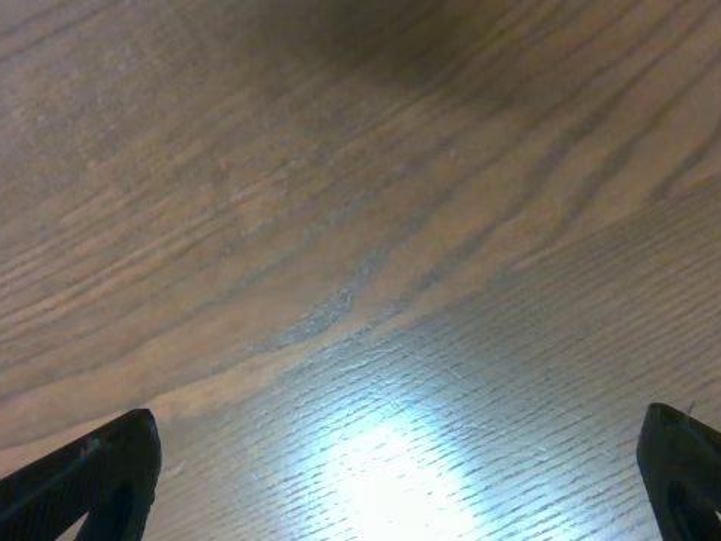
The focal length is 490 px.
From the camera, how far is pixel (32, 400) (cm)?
25.7 cm

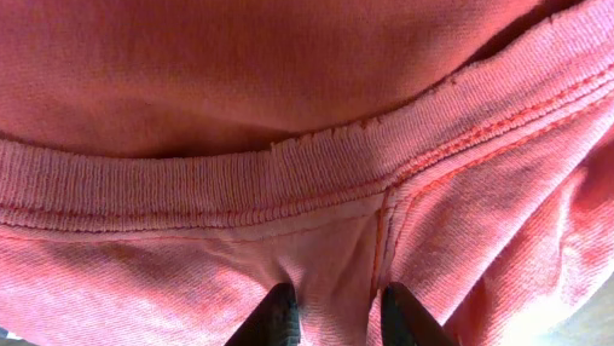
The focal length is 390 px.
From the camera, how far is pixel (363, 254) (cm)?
9.7 cm

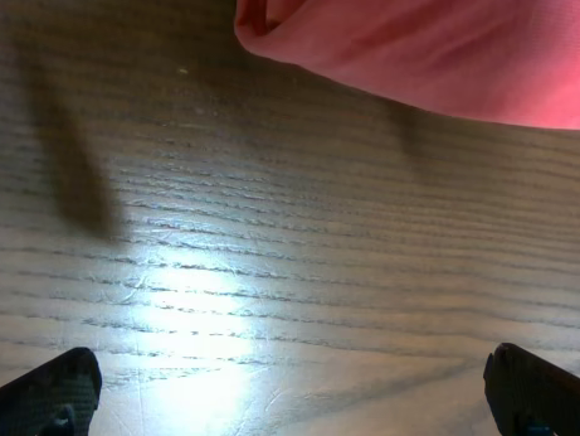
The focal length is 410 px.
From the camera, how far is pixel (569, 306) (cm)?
17.6 cm

